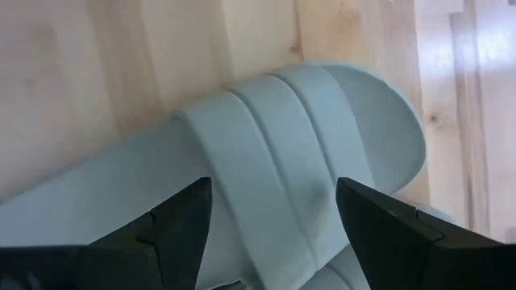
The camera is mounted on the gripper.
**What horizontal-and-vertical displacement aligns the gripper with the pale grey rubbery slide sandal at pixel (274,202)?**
Left 4 millimetres and down 3 millimetres

